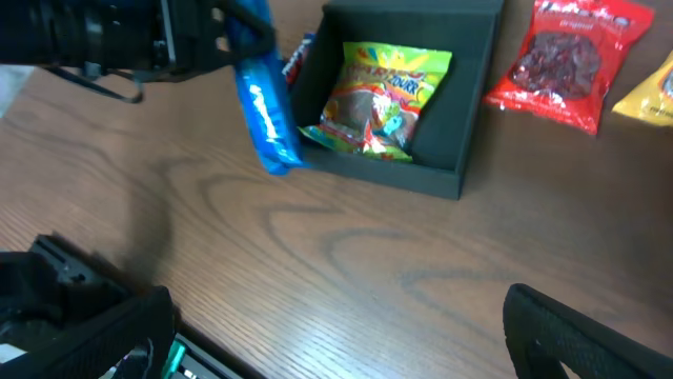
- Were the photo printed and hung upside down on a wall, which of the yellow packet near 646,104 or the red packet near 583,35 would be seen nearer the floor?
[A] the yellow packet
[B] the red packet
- B
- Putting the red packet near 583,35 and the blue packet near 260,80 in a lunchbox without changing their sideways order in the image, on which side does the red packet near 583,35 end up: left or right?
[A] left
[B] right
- B
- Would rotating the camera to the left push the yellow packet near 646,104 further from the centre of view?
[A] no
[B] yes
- B
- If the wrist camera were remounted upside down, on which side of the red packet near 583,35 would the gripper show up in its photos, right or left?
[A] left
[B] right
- B
